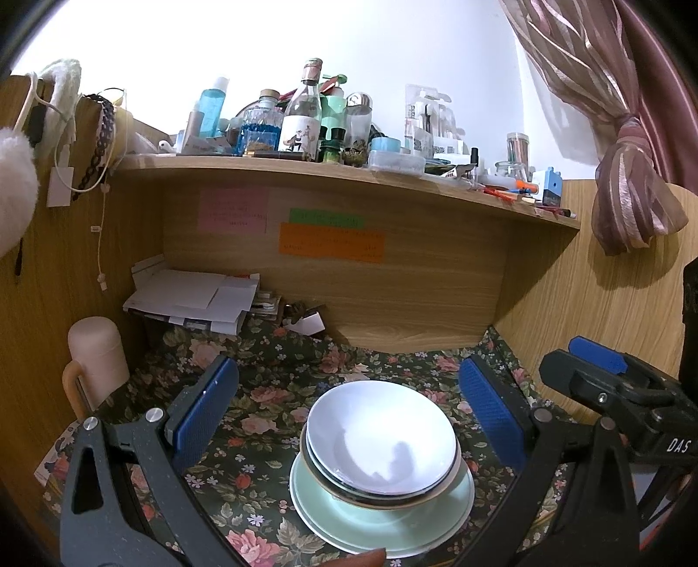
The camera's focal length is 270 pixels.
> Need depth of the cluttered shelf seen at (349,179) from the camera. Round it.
approximately 29 centimetres
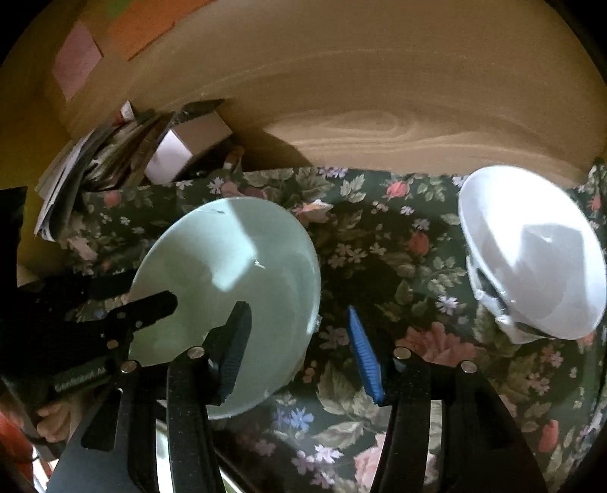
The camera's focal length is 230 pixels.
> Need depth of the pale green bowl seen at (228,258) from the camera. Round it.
approximately 18 centimetres
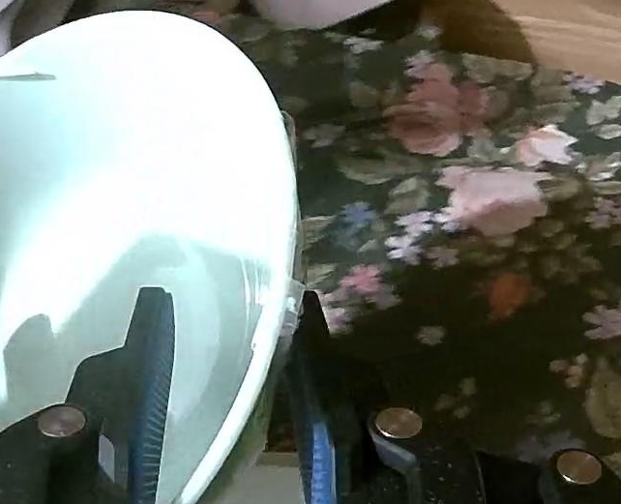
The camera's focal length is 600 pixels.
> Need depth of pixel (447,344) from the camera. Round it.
approximately 24 centimetres
